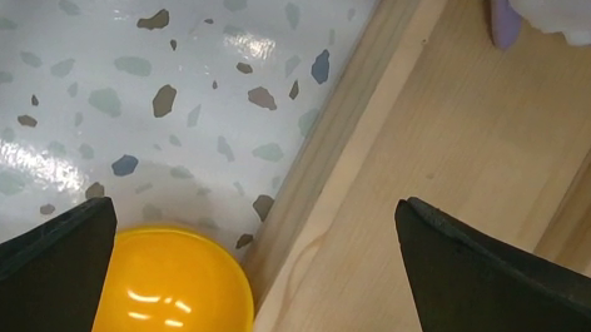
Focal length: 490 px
For the wooden tray at (448,125) to get to the orange bowl at (162,318), it must be dragged across the image to the left.
Toward the orange bowl at (162,318), the wooden tray at (448,125) must move in the image in this vertical direction: down.
